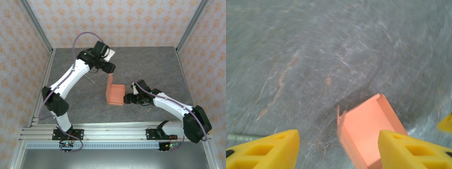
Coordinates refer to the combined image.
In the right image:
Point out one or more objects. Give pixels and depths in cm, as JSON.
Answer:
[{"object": "rod", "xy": [241, 136], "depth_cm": 30.5}, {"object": "paper box", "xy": [368, 132], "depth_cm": 32.4}]

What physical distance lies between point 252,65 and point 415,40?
418mm

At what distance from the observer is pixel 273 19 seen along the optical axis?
35.1 centimetres

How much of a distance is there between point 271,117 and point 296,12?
268mm

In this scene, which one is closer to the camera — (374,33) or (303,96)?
(303,96)

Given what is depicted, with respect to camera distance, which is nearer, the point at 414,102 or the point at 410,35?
the point at 414,102

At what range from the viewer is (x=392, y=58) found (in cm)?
35.7

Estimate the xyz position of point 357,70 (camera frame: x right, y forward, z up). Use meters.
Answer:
(0.045, 0.346, 0.034)

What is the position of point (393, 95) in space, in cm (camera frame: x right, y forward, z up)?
(13.2, 34.3, -2.7)

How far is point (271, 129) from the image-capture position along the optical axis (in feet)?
1.026

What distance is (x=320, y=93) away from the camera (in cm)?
33.2

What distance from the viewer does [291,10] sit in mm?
358

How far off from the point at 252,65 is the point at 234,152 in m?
0.322

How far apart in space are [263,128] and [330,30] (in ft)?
0.931

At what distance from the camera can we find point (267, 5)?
0.356 m

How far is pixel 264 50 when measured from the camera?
1.108ft

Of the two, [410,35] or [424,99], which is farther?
[410,35]

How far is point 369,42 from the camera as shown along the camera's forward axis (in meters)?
0.359
